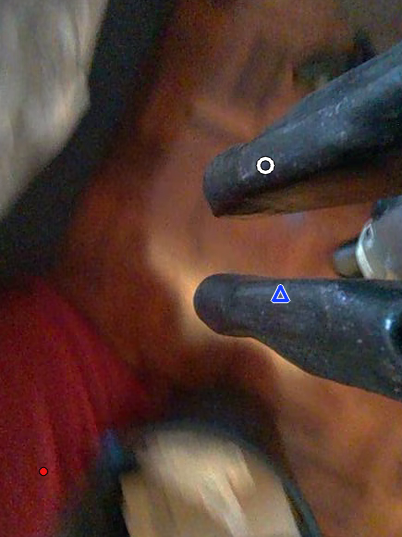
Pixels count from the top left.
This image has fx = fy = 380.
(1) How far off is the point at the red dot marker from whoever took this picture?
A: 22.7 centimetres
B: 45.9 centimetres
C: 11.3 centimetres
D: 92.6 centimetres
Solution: B: 45.9 centimetres
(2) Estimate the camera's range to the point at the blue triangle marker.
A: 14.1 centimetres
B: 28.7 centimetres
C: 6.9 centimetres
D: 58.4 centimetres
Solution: C: 6.9 centimetres
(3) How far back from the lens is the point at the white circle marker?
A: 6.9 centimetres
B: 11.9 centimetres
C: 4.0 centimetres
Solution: A: 6.9 centimetres
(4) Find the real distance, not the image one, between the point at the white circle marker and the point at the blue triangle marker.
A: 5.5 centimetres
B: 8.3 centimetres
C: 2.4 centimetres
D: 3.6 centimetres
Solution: C: 2.4 centimetres
